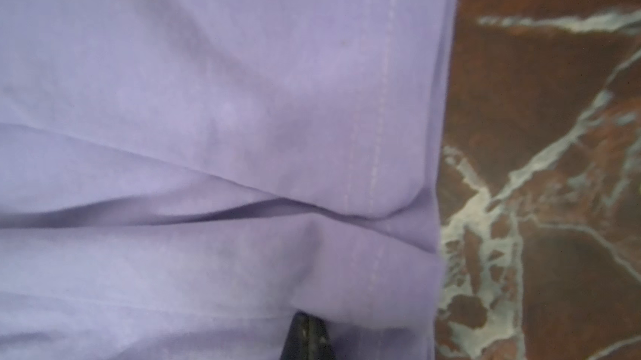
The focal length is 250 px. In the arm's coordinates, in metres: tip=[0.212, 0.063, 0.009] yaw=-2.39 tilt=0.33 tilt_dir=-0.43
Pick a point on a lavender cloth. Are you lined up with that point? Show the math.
Lavender cloth: at (200, 108)
Spot straight below the gripper: (301, 324)
Error right in the image: about -0.033 m
Error up in the image: about 0.073 m
Image right, in the arm's axes = (cos(yaw), sin(yaw)) = (cos(-2.39), sin(-2.39)) = (-0.731, -0.683)
Image up, in the arm's axes = (-sin(yaw), cos(yaw)) = (0.683, -0.731)
Move = error right * image right + error up * image up = -0.033 * (-0.731, -0.683) + 0.073 * (0.683, -0.731) = (0.074, -0.031) m
New position = tip + move = (0.212, 0.063) + (0.074, -0.031) = (0.286, 0.032) m
Length of the move = sqrt(0.074^2 + (-0.031)^2) = 0.080 m
Lined up (within 0.02 m)? 0.080 >= 0.02, so no
